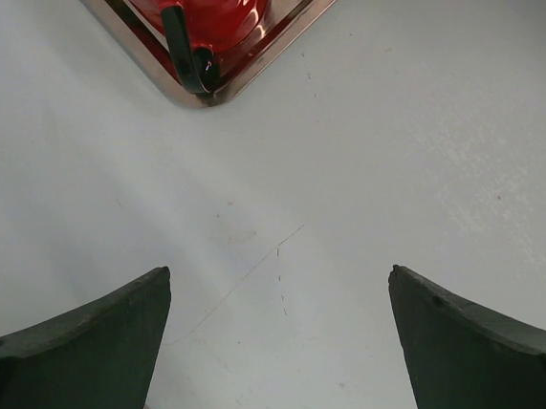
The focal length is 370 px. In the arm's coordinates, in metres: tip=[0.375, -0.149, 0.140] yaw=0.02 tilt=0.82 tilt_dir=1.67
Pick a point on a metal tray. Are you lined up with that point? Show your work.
Metal tray: at (288, 18)
Spot straight below the gripper: (297, 244)
Gap right in the picture: about -0.004 m
Gap up in the picture: about 0.158 m
Picture right, in the arm's axes = (cos(yaw), sin(yaw)) = (cos(0.02), sin(0.02)) = (1.000, 0.020)
Picture up, in the arm's axes = (-sin(yaw), cos(yaw)) = (-0.020, 1.000)
Move = gap right * picture right + gap up * picture up = -0.004 * (1.000, 0.020) + 0.158 * (-0.020, 1.000) = (-0.007, 0.158) m
Target = tip + move = (0.375, -0.149) + (-0.007, 0.158) = (0.368, 0.009) m
Distance to move = sqrt((-0.007)^2 + 0.158^2) = 0.158 m
Lined up (within 0.02 m)? 0.158 >= 0.02, so no
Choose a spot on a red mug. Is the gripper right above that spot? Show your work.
Red mug: at (199, 29)
Spot straight below the gripper: (297, 244)
Gap right in the picture: about -0.056 m
Gap up in the picture: about 0.136 m
Picture right, in the arm's axes = (cos(yaw), sin(yaw)) = (cos(0.02), sin(0.02)) = (1.000, 0.020)
Picture up, in the arm's axes = (-sin(yaw), cos(yaw)) = (-0.020, 1.000)
Move = gap right * picture right + gap up * picture up = -0.056 * (1.000, 0.020) + 0.136 * (-0.020, 1.000) = (-0.059, 0.135) m
Target = tip + move = (0.375, -0.149) + (-0.059, 0.135) = (0.316, -0.014) m
Distance to move = sqrt((-0.059)^2 + 0.135^2) = 0.147 m
Lined up (within 0.02 m)? 0.147 >= 0.02, so no
